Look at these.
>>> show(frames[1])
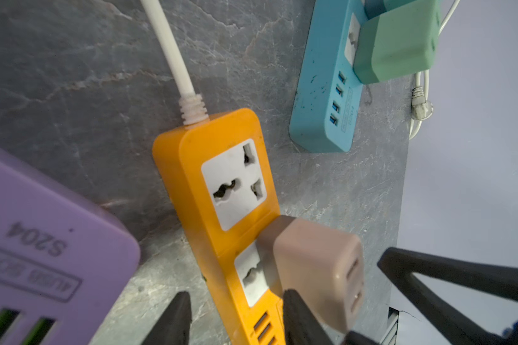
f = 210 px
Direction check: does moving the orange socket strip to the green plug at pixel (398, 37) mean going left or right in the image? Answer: right
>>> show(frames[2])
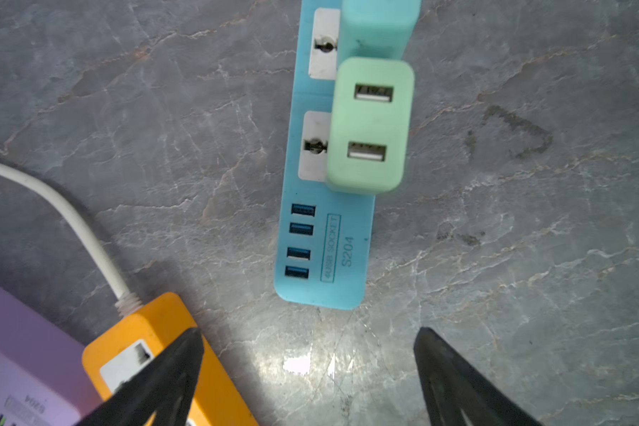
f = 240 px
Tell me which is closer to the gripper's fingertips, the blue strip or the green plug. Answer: the blue strip
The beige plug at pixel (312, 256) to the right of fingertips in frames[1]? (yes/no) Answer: yes
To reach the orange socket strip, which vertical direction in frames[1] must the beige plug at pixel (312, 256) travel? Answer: up
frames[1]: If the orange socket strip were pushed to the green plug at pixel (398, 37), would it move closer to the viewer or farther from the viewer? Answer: farther
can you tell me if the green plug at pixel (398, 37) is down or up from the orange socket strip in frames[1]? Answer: up
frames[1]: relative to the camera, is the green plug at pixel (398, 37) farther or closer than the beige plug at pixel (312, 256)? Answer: farther
